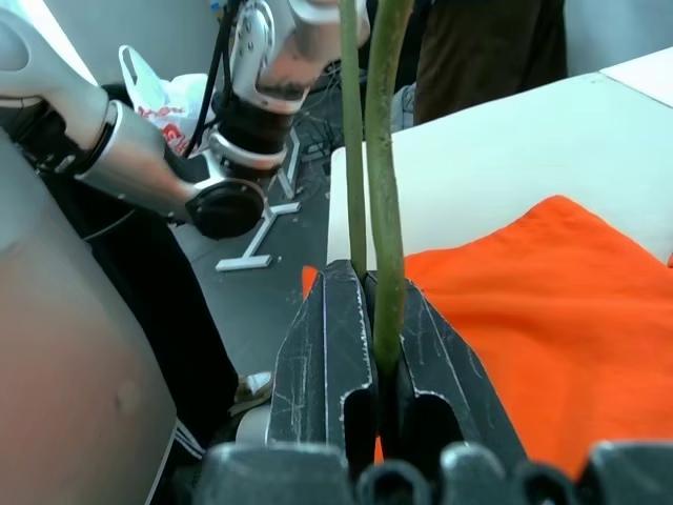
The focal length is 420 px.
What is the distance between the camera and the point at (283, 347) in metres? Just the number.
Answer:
0.066
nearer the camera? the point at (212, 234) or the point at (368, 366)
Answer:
point at (368, 366)
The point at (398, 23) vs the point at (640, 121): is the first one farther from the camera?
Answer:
no
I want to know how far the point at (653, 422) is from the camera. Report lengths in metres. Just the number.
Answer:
0.204
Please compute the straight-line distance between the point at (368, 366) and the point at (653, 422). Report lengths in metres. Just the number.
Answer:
0.222
